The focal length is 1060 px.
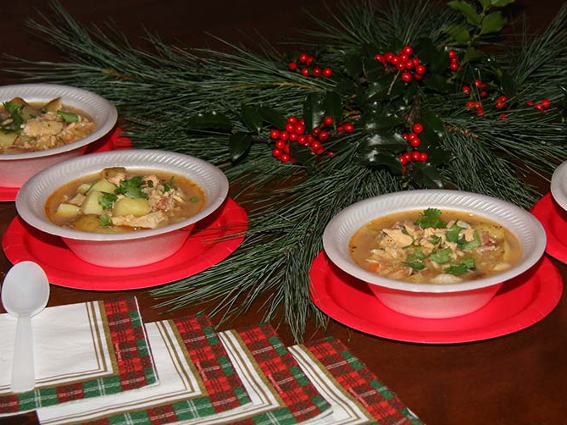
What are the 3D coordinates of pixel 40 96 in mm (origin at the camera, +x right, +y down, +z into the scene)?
(-328, -158, 1461)

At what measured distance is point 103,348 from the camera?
1008mm

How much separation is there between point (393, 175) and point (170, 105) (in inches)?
14.6

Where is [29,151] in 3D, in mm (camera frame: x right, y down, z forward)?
(-307, -74, 1310)

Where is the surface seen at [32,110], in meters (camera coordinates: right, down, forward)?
(-0.32, -0.13, 1.39)

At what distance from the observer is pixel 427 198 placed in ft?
3.69

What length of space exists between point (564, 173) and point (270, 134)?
0.36 metres

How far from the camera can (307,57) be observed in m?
1.42

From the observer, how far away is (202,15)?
1.86m

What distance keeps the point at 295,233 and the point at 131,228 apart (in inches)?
7.0

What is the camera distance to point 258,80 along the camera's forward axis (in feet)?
4.74

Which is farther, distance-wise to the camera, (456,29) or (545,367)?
(456,29)

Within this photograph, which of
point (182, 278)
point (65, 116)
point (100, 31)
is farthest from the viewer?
point (100, 31)

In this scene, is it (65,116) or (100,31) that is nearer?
(65,116)

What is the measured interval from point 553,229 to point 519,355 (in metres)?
0.24

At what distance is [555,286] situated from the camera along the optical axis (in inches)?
41.4

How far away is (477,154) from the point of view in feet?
4.23

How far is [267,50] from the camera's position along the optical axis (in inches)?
65.3

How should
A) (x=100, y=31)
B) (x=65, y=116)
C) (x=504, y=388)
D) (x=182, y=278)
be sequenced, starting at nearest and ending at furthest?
(x=504, y=388), (x=182, y=278), (x=65, y=116), (x=100, y=31)

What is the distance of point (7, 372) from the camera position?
989mm

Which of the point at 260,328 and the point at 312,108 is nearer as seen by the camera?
the point at 260,328

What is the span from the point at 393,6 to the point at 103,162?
1.90 feet

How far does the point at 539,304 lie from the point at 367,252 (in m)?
0.17
